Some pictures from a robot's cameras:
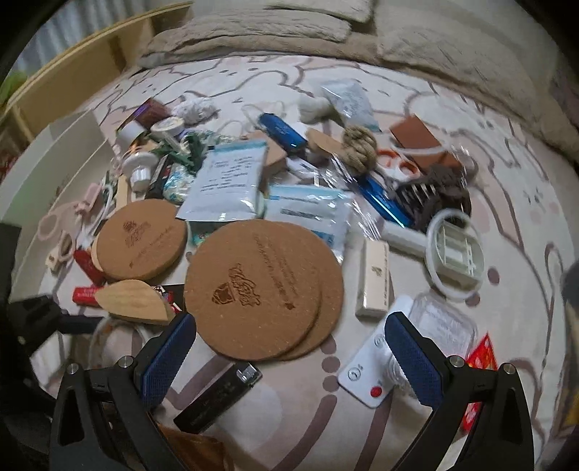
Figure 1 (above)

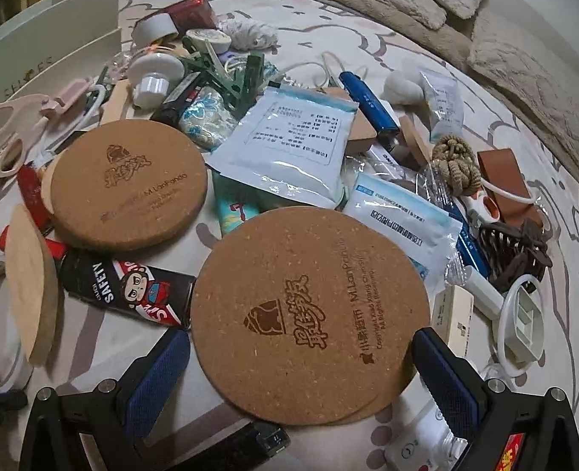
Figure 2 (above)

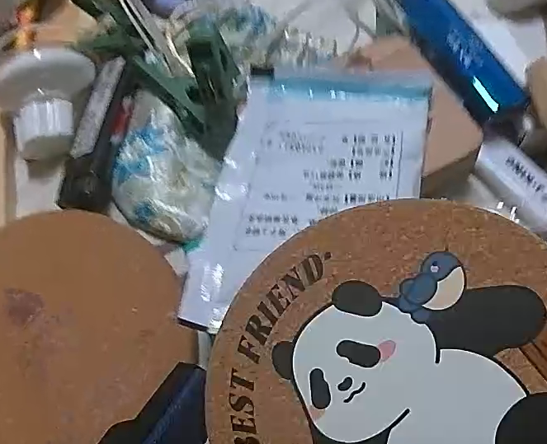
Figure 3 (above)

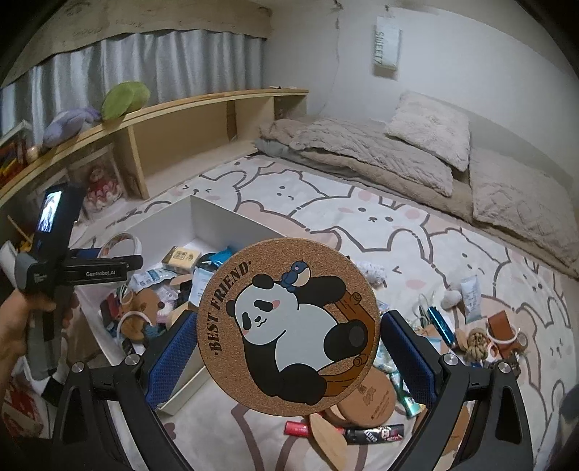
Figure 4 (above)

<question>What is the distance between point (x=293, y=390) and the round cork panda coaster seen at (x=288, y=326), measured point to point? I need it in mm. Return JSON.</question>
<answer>{"answer_mm": 32}</answer>
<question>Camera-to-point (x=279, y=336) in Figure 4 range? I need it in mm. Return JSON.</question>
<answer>{"answer_mm": 98}</answer>
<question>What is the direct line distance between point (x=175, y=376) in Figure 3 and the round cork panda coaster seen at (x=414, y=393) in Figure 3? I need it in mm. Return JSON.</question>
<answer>{"answer_mm": 53}</answer>
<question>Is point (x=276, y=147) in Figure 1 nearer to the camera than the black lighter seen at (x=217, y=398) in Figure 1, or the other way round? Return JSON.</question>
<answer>{"answer": "black lighter seen at (x=217, y=398) in Figure 1"}</answer>
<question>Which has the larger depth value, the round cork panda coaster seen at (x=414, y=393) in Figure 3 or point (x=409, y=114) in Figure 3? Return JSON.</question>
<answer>{"answer": "point (x=409, y=114) in Figure 3"}</answer>
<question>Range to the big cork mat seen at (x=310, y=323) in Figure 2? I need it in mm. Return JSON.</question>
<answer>{"answer_mm": 104}</answer>
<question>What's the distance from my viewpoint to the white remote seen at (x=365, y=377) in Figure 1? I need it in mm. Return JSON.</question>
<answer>{"answer_mm": 128}</answer>
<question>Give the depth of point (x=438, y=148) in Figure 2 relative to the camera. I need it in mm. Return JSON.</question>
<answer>{"answer_mm": 192}</answer>
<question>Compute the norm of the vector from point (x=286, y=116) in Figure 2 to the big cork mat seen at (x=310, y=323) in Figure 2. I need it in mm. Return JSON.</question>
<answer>{"answer_mm": 124}</answer>
